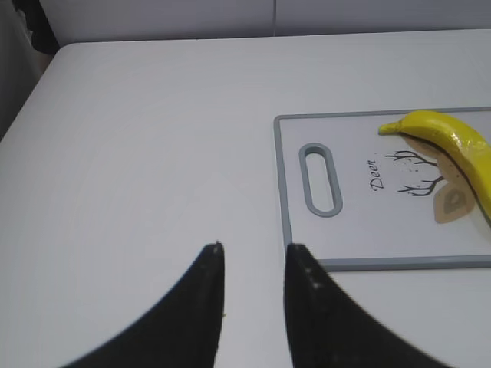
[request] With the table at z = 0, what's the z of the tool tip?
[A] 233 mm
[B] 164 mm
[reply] A
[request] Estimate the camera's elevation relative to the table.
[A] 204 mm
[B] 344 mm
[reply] B
